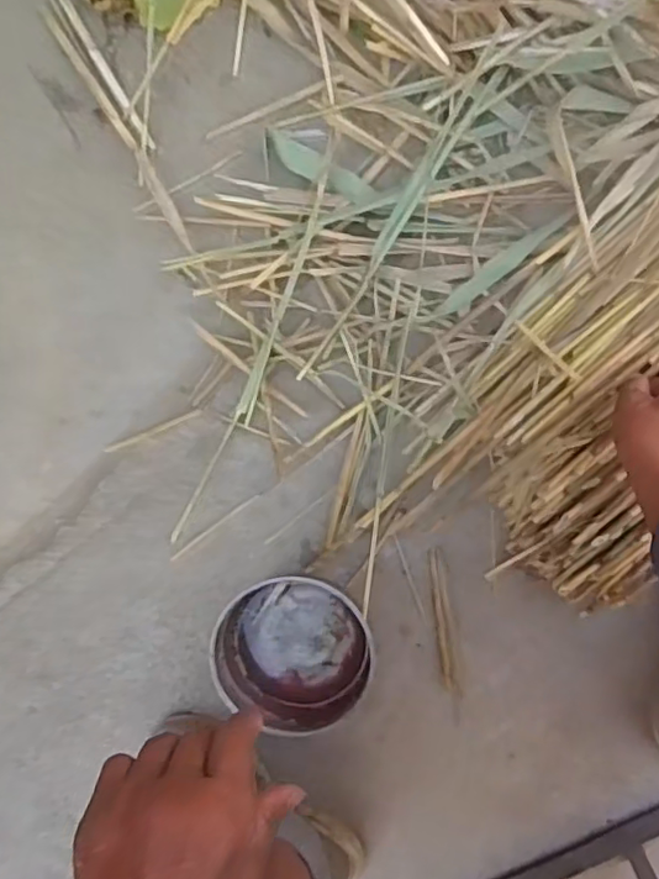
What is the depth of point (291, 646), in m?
0.710
